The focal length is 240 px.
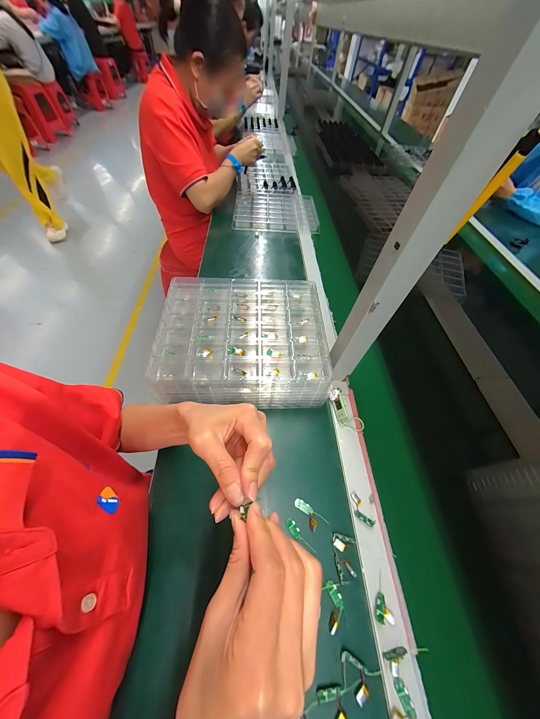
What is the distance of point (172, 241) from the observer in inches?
38.86

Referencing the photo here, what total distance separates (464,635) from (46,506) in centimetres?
70.4

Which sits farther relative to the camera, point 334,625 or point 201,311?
point 201,311

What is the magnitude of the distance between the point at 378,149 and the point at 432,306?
148.7cm

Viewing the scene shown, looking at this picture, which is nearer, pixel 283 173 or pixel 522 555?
pixel 522 555

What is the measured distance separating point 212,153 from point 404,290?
92.9 cm

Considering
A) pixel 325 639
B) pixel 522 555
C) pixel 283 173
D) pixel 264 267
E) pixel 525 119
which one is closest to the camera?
pixel 525 119

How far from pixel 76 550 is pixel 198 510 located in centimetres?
17.6

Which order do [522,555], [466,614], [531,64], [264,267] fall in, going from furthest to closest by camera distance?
1. [264,267]
2. [466,614]
3. [522,555]
4. [531,64]

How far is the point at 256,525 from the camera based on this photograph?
166 mm

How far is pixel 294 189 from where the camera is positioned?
3.032 ft

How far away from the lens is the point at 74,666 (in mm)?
181

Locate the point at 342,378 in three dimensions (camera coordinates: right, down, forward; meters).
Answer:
(0.144, 0.037, 0.474)

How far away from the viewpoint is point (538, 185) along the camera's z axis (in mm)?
1019

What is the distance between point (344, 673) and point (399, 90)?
227.7 cm

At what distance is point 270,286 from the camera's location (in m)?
0.50

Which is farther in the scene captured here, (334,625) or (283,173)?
(283,173)

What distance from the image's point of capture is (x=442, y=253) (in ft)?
2.40

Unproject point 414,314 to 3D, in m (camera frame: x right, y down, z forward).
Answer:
(0.428, -0.134, 0.704)

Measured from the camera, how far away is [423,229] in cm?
23.4

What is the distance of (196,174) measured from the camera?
2.441 feet

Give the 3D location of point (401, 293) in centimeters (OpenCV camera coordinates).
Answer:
(16.6, -8.4, 30.2)

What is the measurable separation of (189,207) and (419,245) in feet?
2.78
